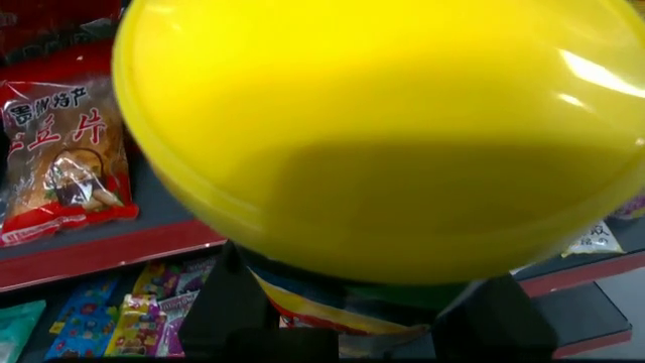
<question>Under 20 centimeters from the camera, the spot at <27, 173>? Return a boolean.</question>
<answer>false</answer>
<question>Under 90 centimeters from the camera, the spot at <104, 67>? Return a boolean.</question>
<answer>true</answer>
<question>Under 26 centimeters from the camera, the spot at <110, 38>? Return a boolean.</question>
<answer>false</answer>
<question>Under 190 centimeters from the camera, the spot at <81, 282>? Return a boolean.</question>
<answer>true</answer>
<question>Under 20 centimeters from the camera, the spot at <80, 82>? Return a boolean.</question>
<answer>false</answer>
<question>Under 120 centimeters from the camera, the spot at <57, 326>? Return a boolean.</question>
<answer>true</answer>
<question>how far the spot at <110, 38> from the spot at <57, 326>
No need to be exact.</question>
<answer>68 centimeters</answer>
